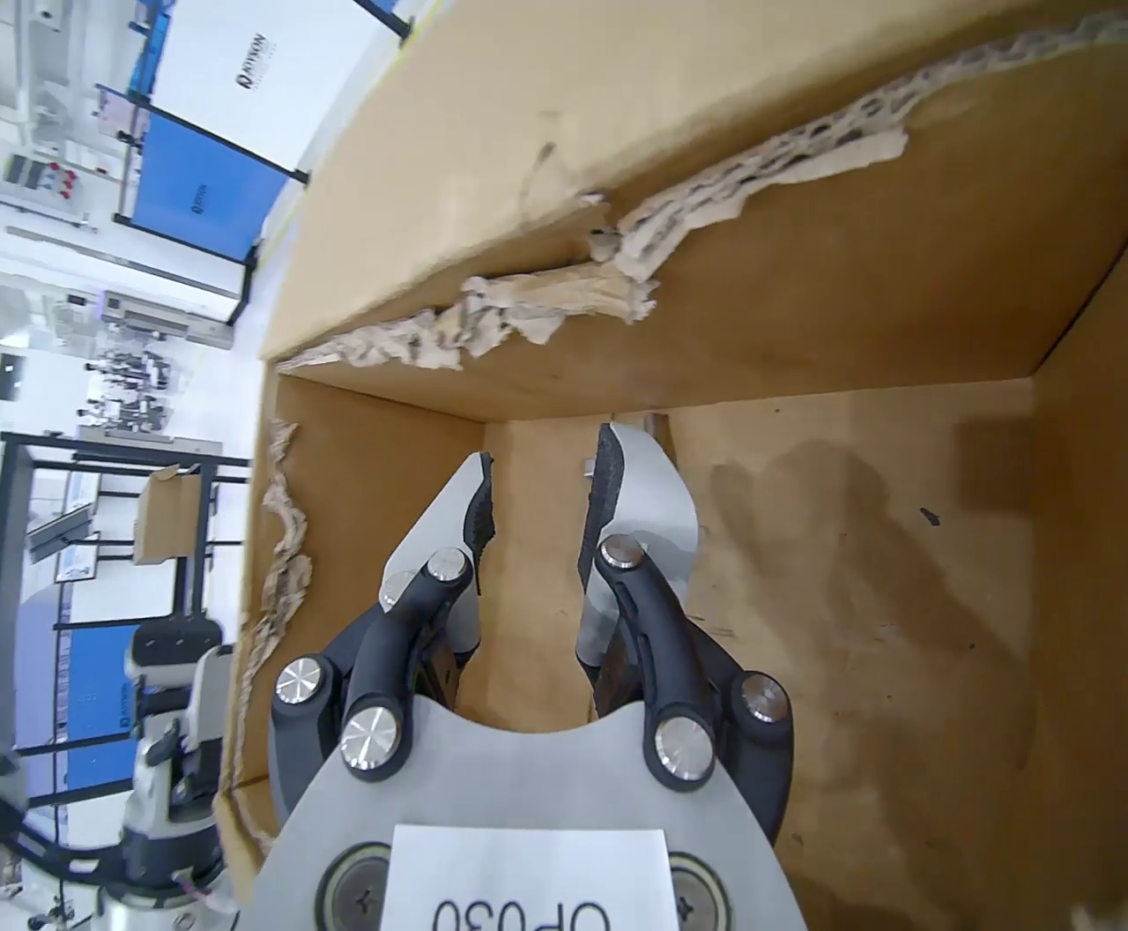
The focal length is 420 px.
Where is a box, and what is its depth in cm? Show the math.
Location: (166, 522)
Opposite edges: (162, 562), (171, 466)
Apparent span = √((171 - 162)² + (562 - 466)²) = 96 px
Physical span ≈ 22.5 cm
Depth = focal length · physical span / apparent span = 420 · 22.5 / 96 = 98.4 cm
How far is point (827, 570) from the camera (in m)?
0.168
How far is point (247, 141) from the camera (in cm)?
281.2
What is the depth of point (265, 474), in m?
0.216
